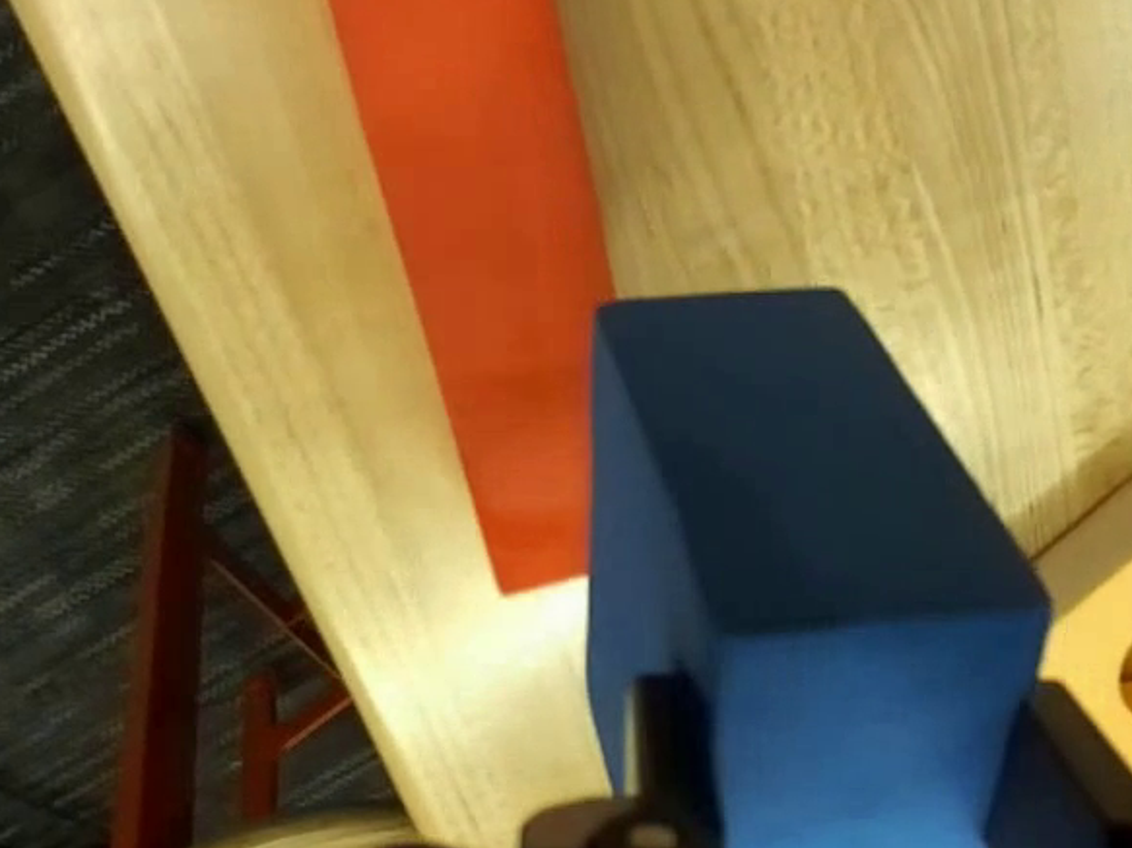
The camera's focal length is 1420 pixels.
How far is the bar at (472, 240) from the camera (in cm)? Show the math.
Physical size ~ 3.7 cm
Endpoints: (400, 260), (599, 207)
Apparent size = sqrt((599 - 400)**2 + (260 - 207)**2) = 206 px
Depth = focal length * physical size / apparent size = 1420 * 3.7 / 206 = 25.5 cm
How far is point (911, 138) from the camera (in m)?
0.294
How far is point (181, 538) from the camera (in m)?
1.197
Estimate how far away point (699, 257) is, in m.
0.301
